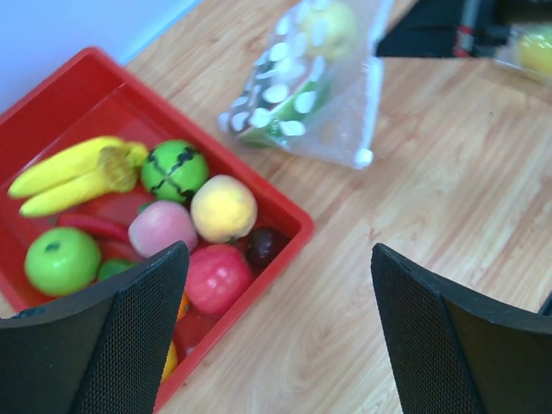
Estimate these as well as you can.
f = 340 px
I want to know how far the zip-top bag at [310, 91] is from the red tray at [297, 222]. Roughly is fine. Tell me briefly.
Roughly 150 mm.
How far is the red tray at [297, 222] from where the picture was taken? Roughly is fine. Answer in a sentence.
It's roughly 378 mm from the lens.
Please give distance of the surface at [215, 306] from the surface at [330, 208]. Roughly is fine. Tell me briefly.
Approximately 199 mm.
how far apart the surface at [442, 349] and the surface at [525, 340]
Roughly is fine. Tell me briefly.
Roughly 32 mm.
